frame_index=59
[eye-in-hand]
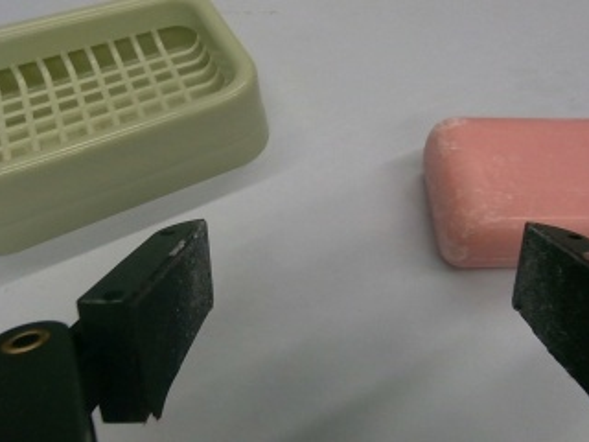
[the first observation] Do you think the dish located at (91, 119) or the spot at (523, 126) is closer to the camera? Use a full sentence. For the dish located at (91, 119) versus the spot at (523, 126), closer to the camera is the spot at (523, 126).
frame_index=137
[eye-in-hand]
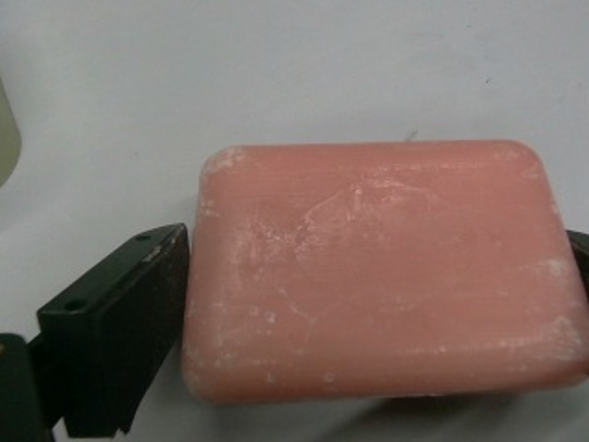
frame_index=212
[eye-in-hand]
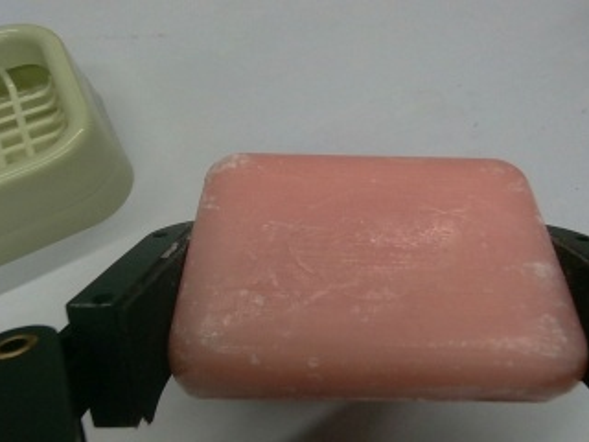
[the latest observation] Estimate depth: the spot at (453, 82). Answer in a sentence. The camera's distance to the spot at (453, 82) comes out to 18.9 cm.
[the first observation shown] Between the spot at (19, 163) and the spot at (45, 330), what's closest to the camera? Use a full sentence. Of the spot at (19, 163) and the spot at (45, 330), the lower depth value goes to the spot at (45, 330).
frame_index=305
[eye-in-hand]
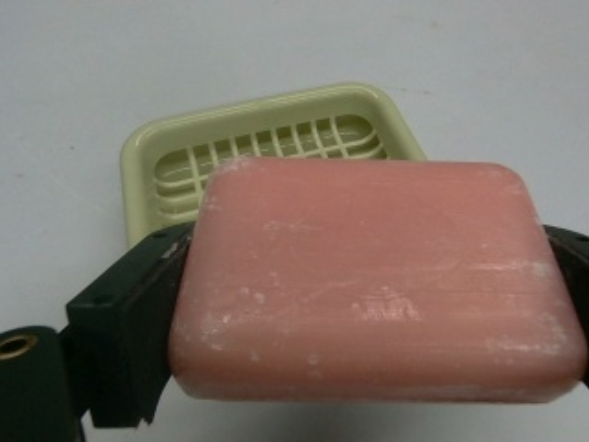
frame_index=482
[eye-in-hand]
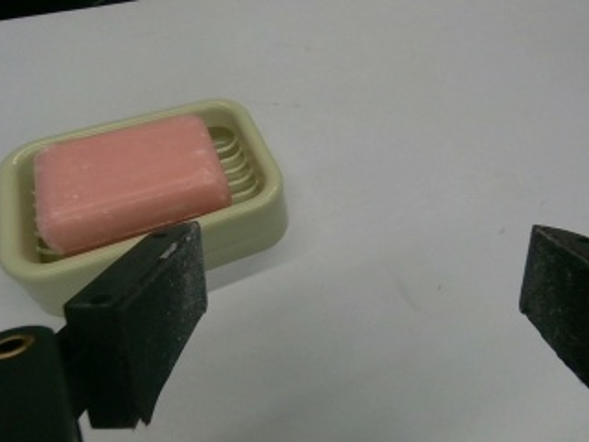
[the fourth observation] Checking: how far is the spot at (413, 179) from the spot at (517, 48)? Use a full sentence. The distance separating the spot at (413, 179) and the spot at (517, 48) is roughly 23.2 cm.
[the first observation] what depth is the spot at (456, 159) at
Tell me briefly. The camera depth at the spot at (456, 159) is 13.0 cm.
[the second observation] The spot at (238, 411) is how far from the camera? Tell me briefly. The spot at (238, 411) is at a depth of 9.2 cm.
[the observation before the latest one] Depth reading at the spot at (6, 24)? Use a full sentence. From the look of it, the spot at (6, 24) is 26.9 cm from the camera.
